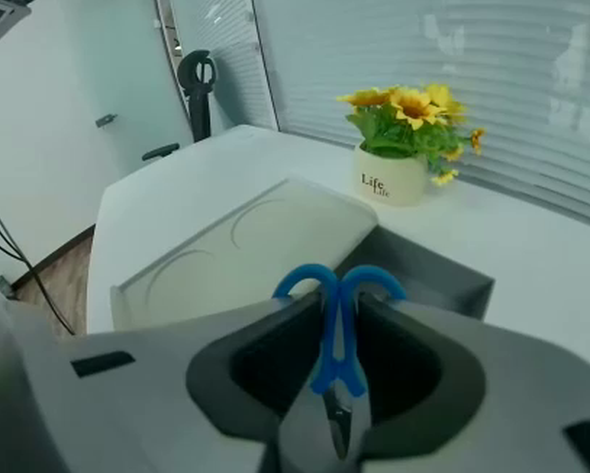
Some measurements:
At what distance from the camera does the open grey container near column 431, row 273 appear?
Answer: Depth: 18.3 centimeters.
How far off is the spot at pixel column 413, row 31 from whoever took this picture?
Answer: 21.9 centimeters, roughly.
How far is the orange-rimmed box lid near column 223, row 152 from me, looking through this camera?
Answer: I can't tell, because I don't see any orange-rimmed box lid.
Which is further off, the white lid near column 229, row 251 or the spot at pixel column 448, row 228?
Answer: Probably the spot at pixel column 448, row 228.
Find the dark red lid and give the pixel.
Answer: No dark red lid in view, so I can't say.
